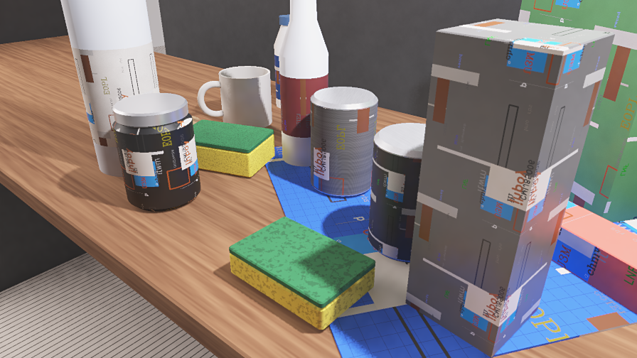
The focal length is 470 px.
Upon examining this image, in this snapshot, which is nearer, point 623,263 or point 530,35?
point 530,35

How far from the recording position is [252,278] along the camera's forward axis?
1.273ft

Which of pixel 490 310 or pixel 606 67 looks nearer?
pixel 490 310

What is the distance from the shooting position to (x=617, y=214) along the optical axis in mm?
483

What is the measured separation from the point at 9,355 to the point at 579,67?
1537mm

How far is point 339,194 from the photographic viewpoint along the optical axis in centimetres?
52.6

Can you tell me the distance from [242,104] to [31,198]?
0.304m

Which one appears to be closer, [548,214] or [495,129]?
[495,129]

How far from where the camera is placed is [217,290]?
394 millimetres

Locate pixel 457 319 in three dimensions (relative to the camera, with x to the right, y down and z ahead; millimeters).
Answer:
(101, 102, 340)

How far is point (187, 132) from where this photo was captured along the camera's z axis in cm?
49.0

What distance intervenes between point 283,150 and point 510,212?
1.235ft

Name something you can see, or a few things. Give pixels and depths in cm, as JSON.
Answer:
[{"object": "jar", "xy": [156, 150], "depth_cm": 47.1}, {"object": "box", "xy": [499, 170], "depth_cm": 27.8}, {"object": "sponge", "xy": [303, 270], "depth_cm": 37.0}, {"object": "mug", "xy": [242, 96], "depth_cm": 70.1}]

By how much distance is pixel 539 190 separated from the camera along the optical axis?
0.908ft

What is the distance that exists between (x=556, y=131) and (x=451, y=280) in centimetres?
12.8

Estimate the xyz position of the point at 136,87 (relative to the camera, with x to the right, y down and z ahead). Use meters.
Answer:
(-0.212, -0.106, 0.544)

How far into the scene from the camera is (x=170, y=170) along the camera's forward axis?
486 mm

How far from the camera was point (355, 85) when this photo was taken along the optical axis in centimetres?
122.9
